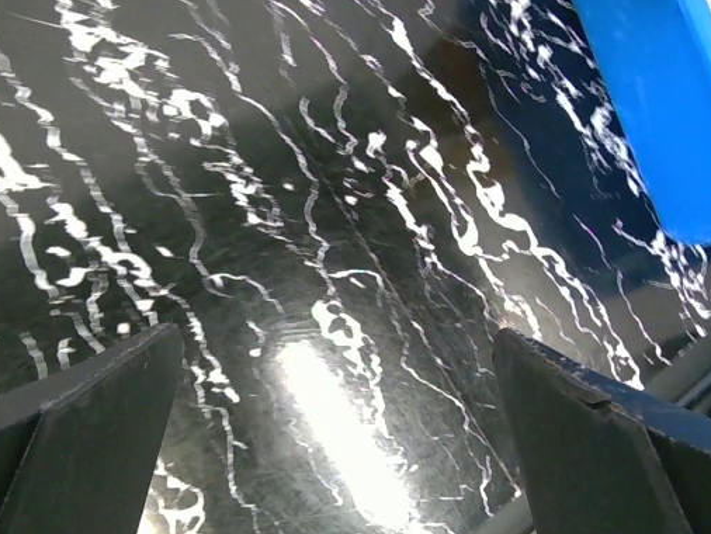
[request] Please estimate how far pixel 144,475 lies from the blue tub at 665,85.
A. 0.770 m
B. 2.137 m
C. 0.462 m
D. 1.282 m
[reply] C
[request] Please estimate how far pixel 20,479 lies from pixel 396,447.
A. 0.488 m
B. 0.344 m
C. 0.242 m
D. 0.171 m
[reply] B
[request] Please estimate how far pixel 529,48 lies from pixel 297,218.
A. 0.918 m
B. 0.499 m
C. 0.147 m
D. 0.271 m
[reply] D
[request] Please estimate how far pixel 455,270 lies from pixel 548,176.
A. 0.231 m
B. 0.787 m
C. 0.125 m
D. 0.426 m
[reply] C
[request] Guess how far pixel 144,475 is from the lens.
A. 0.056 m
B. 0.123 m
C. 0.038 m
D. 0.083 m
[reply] B
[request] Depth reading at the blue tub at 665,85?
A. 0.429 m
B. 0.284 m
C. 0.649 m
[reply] A
